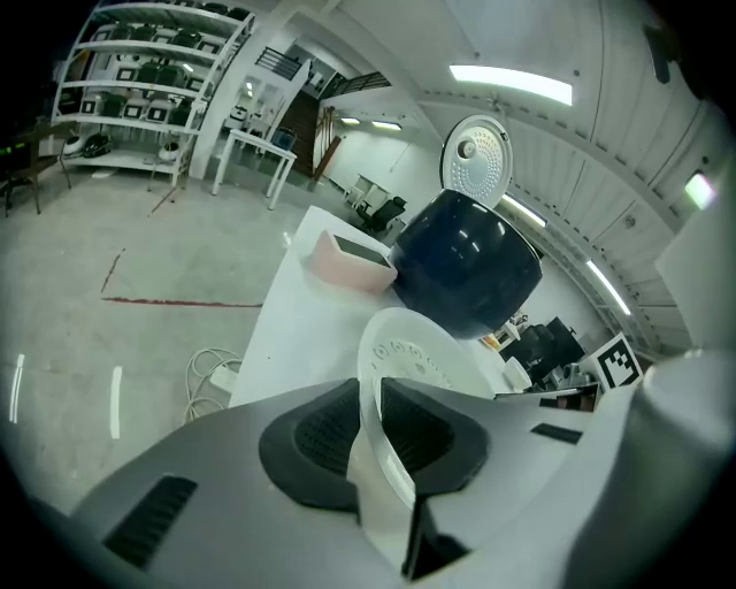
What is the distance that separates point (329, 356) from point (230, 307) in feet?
3.263

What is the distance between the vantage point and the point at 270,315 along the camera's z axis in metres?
0.141

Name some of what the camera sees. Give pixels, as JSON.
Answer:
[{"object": "tray", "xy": [421, 358]}]

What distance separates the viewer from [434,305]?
0.874ft

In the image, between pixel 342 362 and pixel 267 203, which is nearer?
pixel 342 362

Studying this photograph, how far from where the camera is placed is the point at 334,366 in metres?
0.144

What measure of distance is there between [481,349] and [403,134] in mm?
5286

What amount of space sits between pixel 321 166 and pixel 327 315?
4938mm

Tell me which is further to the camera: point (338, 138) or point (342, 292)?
point (338, 138)

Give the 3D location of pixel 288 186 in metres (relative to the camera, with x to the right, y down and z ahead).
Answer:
(-1.332, -1.750, 2.420)

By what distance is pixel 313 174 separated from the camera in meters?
3.868

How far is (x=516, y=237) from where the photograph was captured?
191 mm

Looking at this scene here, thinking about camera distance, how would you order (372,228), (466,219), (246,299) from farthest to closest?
(372,228) > (246,299) > (466,219)

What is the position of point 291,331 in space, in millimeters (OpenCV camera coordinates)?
(-69, 33, 143)

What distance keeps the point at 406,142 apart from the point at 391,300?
16.416 ft

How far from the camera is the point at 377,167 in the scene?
393.3cm

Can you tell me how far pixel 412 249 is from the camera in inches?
10.88

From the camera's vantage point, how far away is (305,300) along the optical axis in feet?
0.595
